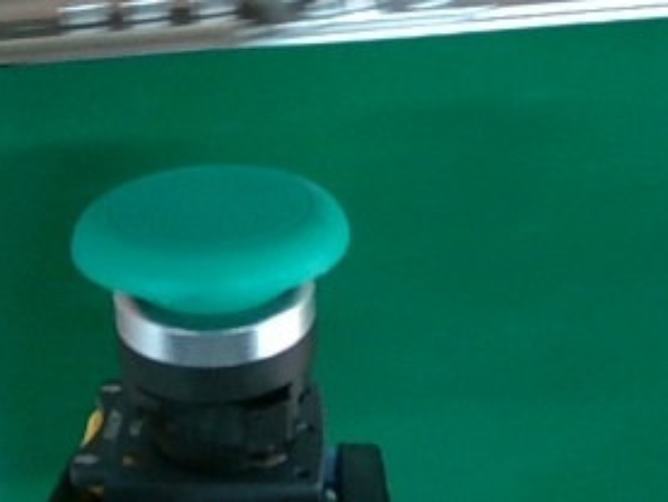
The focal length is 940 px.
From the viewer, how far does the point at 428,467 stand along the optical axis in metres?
0.251

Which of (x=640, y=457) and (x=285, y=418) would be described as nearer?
(x=285, y=418)

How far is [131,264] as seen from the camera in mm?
126

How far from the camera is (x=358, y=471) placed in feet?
0.501

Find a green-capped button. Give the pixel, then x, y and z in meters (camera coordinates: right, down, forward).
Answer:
[213,351], at (-0.016, 0.013, 0.127)

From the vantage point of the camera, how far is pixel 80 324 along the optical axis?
221 mm

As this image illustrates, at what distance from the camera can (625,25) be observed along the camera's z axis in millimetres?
212

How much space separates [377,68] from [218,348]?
0.100m

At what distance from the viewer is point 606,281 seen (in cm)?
23.8

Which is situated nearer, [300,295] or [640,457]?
[300,295]

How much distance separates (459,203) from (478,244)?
0.48 inches

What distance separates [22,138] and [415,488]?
134 millimetres

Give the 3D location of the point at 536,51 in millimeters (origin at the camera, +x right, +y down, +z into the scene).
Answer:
(46, -45, 211)

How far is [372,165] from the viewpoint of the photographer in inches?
8.49

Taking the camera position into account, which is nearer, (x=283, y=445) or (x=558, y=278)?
(x=283, y=445)

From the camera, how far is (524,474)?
257 millimetres

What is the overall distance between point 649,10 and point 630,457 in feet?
0.391

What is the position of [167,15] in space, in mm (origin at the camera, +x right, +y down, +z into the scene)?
(-38, -53, 206)
